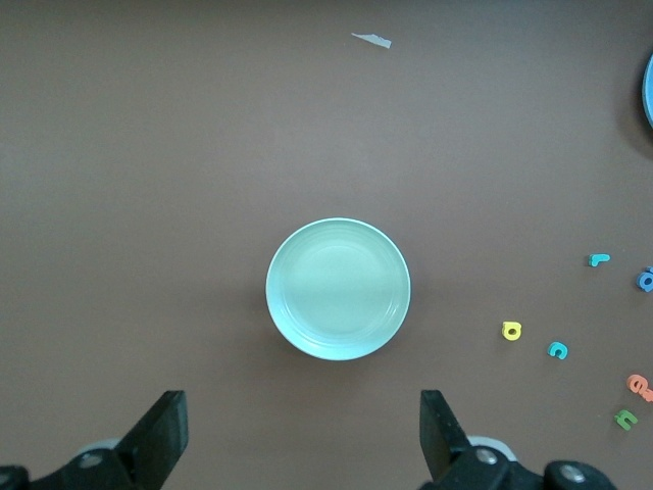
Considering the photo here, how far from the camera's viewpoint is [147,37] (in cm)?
53.3

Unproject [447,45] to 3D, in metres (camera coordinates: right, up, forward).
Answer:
(0.159, 0.276, 0.531)

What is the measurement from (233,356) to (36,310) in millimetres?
296

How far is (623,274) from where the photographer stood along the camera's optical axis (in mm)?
559

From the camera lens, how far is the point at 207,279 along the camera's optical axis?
1.855ft

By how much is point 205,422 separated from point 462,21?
0.673 m

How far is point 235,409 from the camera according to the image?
58.4cm

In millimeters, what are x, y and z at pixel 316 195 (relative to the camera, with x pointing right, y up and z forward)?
(-18, 75, 553)

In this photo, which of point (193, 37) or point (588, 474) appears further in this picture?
point (193, 37)

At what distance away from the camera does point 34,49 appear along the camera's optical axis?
536 millimetres

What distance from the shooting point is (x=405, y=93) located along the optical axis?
537 mm

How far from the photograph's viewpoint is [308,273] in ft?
1.838

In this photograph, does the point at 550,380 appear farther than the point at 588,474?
Yes

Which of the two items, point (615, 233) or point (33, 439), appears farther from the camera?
point (33, 439)

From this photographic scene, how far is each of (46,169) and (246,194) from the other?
28.5cm

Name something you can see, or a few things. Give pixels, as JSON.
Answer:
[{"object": "blue plate", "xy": [650, 91]}]

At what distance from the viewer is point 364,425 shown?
22.99 inches

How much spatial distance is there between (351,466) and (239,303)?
0.973 ft
